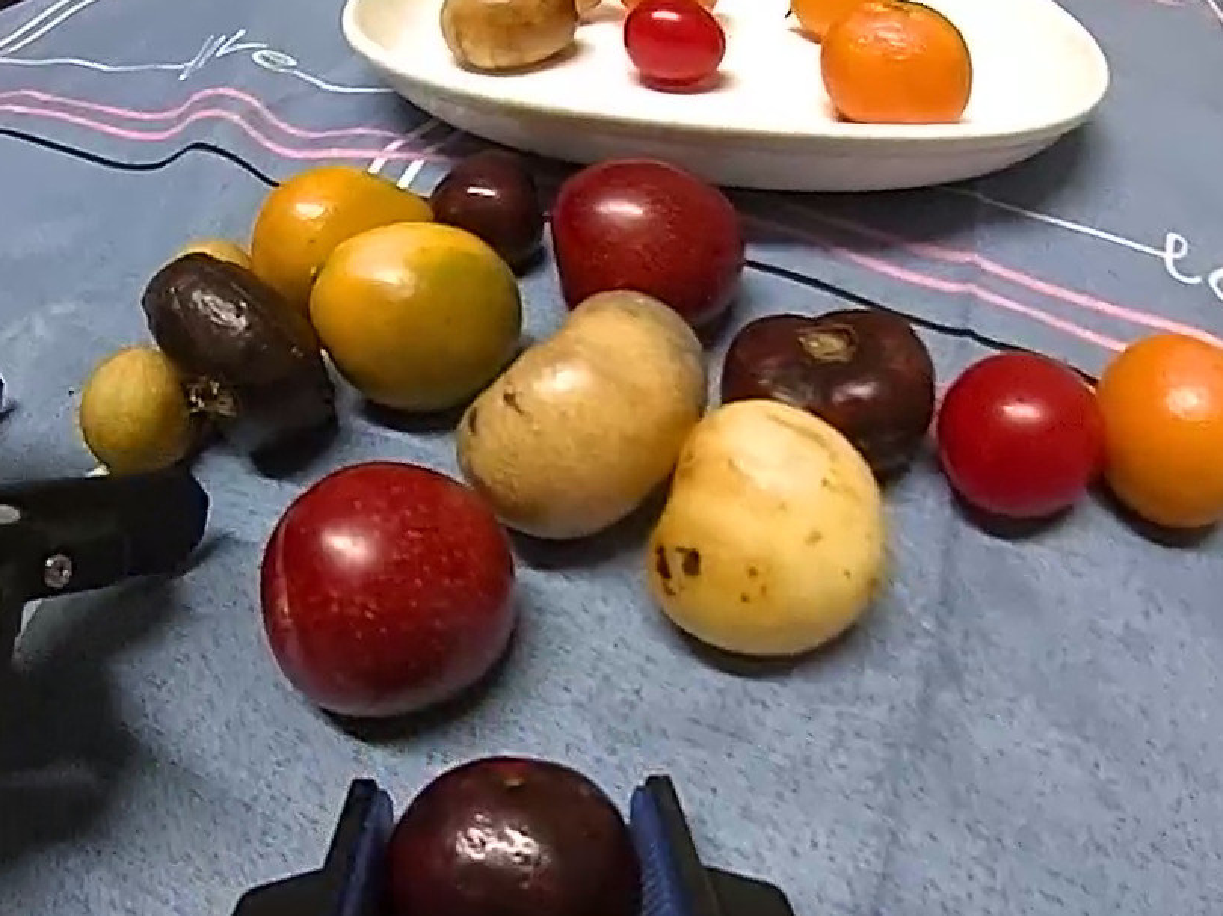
**Counting the pale yellow fruit at 767,550 and the dark purple fruit at 508,863, how many lie further right in the image than the dark purple fruit at 508,863: one or none?**
One.

**From the viewpoint of someone facing the lens, which side is the dark purple fruit at 508,863 on when compared to the pale yellow fruit at 767,550, right or left?**
Right.

**If the camera rolled a full turn around its lens axis, which side of the image would the red fruit at 390,563 be on, left or right?**
Left.

